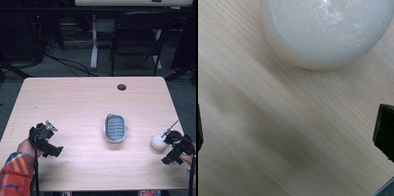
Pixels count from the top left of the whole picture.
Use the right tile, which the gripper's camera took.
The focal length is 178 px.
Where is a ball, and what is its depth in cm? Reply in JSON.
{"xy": [329, 28], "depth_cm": 8.0}
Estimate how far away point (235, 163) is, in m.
0.135
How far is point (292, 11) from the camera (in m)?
0.080
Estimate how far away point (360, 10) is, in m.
0.078
